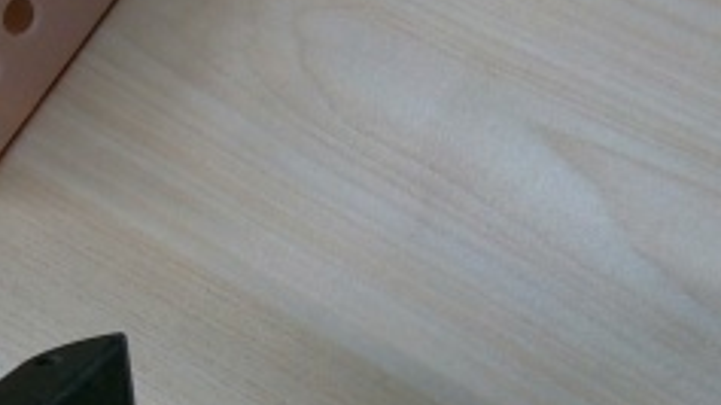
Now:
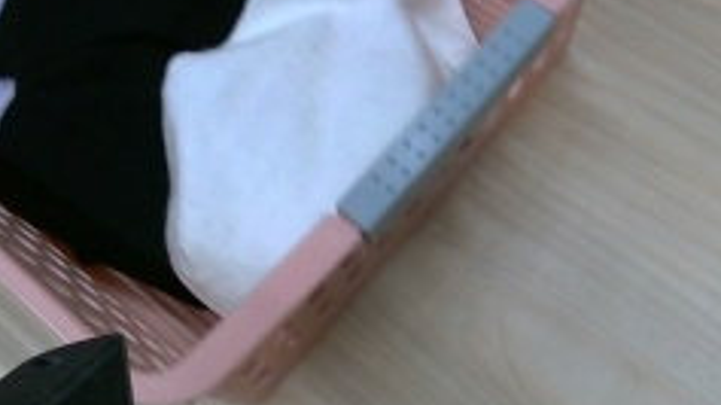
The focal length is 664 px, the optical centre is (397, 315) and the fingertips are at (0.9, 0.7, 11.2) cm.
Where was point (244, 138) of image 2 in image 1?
out of view
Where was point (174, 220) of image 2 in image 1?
out of view
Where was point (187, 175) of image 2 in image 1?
out of view
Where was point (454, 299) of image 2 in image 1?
[231, 12]
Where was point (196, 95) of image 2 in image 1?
out of view
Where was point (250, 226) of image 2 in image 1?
out of view
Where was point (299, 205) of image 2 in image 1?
out of view
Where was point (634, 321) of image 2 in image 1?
out of view
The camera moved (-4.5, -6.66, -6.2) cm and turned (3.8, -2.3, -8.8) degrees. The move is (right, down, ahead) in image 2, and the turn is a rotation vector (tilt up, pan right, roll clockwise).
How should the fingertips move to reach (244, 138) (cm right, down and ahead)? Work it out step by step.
In image 1: out of view, so can't triangulate
Depth by eye ~ 20.2 cm
Right of the camera = (x - centre x) * depth / focal length = (244 - 397) * 20.2 / 664 = -4.7 cm
Down from the camera = (y - centre y) * depth / focal length = (138 - 315) * 20.2 / 664 = -5.4 cm
Offset = (right, down, depth) - fingertips = (-4.7, -5.4, 20.2) - (0.9, 0.7, 11.2) = (-5.6, -6.1, 9.0) cm
Between the fingers? no
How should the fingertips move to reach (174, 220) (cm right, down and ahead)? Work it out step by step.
In image 1: out of view, so can't triangulate
Depth by eye ~ 19.8 cm
Right of the camera = (x - centre x) * depth / focal length = (174 - 397) * 19.8 / 664 = -6.6 cm
Down from the camera = (y - centre y) * depth / focal length = (220 - 315) * 19.8 / 664 = -2.8 cm
Offset = (right, down, depth) - fingertips = (-6.6, -2.8, 19.8) - (0.9, 0.7, 11.2) = (-7.5, -3.5, 8.6) cm
Between the fingers? no
